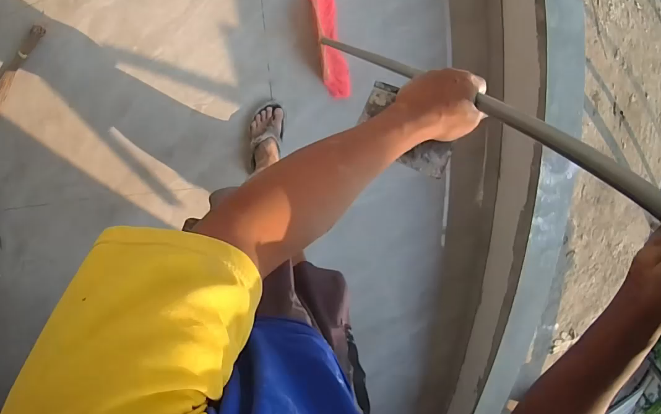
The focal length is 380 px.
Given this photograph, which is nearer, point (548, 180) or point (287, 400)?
point (287, 400)

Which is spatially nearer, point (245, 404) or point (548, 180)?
point (245, 404)

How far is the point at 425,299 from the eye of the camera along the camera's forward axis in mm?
1513

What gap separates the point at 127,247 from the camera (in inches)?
8.58

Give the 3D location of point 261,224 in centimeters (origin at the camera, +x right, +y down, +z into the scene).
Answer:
(-5.4, 1.4, 29.9)

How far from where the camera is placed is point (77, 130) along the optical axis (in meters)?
1.128

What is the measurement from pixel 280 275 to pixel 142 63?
37.19 inches

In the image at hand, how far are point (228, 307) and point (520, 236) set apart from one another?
1.104 metres

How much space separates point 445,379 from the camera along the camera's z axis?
1.664m

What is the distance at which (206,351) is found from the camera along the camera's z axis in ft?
0.620

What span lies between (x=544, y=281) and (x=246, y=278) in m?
1.188

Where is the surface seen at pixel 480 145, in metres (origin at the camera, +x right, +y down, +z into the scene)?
(0.554, -0.224, 1.308)

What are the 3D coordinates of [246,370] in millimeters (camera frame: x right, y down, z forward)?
(-55, 111, 237)

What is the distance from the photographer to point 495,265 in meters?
1.302

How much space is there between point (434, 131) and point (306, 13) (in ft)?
2.858

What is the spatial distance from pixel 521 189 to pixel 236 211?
106.9 cm

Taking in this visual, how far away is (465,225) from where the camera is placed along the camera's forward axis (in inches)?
54.52

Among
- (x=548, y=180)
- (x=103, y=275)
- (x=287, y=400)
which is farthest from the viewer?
(x=548, y=180)

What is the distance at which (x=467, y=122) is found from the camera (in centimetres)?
40.2

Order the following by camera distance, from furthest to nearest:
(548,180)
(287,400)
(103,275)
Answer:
(548,180), (287,400), (103,275)

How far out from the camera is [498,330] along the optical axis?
123.4 centimetres

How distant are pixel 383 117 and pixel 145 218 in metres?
1.198
